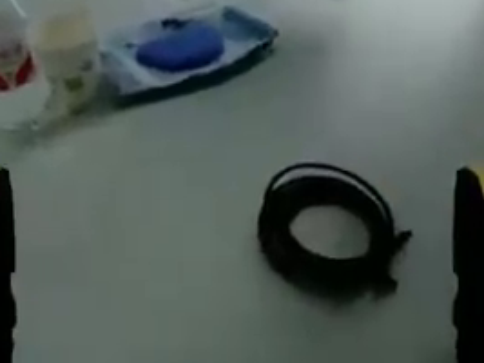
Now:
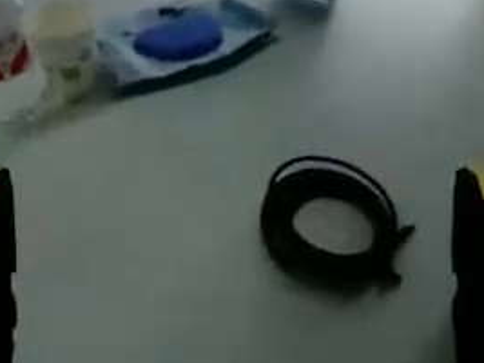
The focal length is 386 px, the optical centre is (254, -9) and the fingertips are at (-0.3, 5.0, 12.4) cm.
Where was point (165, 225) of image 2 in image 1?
[163, 230]
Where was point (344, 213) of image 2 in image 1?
[341, 219]
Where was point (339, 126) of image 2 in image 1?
[339, 133]
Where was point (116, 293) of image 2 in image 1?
[112, 294]
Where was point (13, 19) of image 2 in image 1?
[17, 31]
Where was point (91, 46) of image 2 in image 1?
[94, 57]
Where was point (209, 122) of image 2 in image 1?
[209, 131]
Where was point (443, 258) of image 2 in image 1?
[441, 262]
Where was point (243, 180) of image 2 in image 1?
[243, 188]
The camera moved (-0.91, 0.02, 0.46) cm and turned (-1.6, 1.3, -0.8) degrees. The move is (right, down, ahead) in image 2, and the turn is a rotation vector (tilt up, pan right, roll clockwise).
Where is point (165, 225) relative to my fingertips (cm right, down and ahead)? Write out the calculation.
In image 1: (163, 230)
Lens distortion: too large to triangulate
Depth ≈ 23.5 cm
Right of the camera ≈ -6.3 cm
Down from the camera ≈ 16.8 cm
From the fingertips = (right, down, depth) - fingertips = (-6.3, 16.8, 23.5) - (-0.3, 5.0, 12.4) = (-6.0, 11.8, 11.1) cm
Would closing now pinch that exact spot? no
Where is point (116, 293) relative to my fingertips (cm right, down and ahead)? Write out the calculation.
In image 1: (112, 294)
Lens distortion: too large to triangulate
Depth ≈ 18.0 cm
Right of the camera ≈ -8.9 cm
Down from the camera ≈ 19.4 cm
From the fingertips = (right, down, depth) - fingertips = (-8.9, 19.4, 18.0) - (-0.3, 5.0, 12.4) = (-8.6, 14.4, 5.6) cm
Would closing now pinch that exact spot? no
